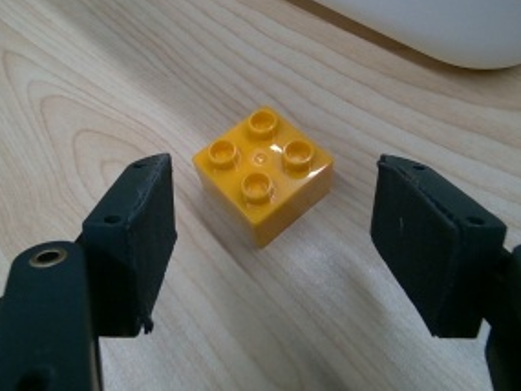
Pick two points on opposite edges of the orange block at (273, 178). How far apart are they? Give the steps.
Real size ~ 3.5 cm
Endpoints: (229, 132), (305, 211)
Apparent size = sqrt((305 - 229)**2 + (211 - 132)**2) = 110 px
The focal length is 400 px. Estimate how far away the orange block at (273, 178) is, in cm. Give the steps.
Distance from the camera = focal length * real size / apparent size = 400 * 3.5 / 110 = 12.7 cm
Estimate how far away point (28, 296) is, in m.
0.058
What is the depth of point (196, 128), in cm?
15.6
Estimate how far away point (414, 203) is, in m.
0.083
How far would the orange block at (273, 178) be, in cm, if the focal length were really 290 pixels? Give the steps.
Distance from the camera = focal length * real size / apparent size = 290 * 3.5 / 110 = 9.2 cm
